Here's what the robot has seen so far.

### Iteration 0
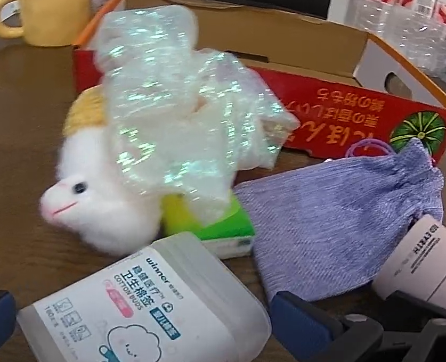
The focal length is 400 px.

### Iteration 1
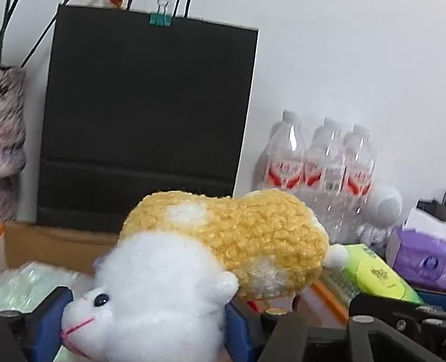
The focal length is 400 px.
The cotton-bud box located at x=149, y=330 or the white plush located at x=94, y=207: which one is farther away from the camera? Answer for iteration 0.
the white plush
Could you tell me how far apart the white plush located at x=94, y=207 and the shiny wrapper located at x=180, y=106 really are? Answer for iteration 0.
6.2 centimeters
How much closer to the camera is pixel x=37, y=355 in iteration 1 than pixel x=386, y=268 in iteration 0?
10.9 centimeters
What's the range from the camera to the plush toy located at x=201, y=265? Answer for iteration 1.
14.3 centimeters
